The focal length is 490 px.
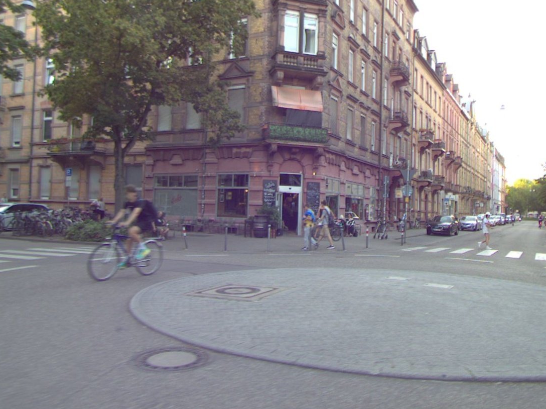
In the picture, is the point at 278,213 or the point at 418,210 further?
the point at 418,210

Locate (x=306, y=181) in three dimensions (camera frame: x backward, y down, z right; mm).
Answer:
(-25133, -1127, 1726)

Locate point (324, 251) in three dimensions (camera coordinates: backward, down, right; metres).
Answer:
(-16.29, 1.50, 1.74)

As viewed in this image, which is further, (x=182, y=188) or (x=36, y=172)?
(x=36, y=172)

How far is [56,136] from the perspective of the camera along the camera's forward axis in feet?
100

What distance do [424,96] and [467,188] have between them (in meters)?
26.9

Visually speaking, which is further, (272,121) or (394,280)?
(272,121)

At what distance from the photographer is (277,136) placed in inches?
936

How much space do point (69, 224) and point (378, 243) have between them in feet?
43.2

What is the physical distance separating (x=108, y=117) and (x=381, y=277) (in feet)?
51.6

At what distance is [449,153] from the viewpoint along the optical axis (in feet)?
189

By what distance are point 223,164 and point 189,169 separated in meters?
2.33

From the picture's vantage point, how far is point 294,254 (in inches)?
584

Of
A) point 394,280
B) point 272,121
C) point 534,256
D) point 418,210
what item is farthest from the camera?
point 418,210

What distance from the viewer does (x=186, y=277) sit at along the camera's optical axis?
29.3 feet

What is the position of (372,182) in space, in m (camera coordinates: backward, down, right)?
(-34.00, -1.49, 6.99)

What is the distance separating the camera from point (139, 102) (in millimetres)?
23930

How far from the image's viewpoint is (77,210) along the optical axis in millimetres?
25409

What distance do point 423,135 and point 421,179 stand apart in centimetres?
402

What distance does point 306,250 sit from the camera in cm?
1639

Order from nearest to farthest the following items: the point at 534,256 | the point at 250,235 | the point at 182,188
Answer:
the point at 534,256 → the point at 250,235 → the point at 182,188

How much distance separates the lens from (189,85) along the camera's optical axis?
2119 cm

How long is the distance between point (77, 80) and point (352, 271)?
14619mm
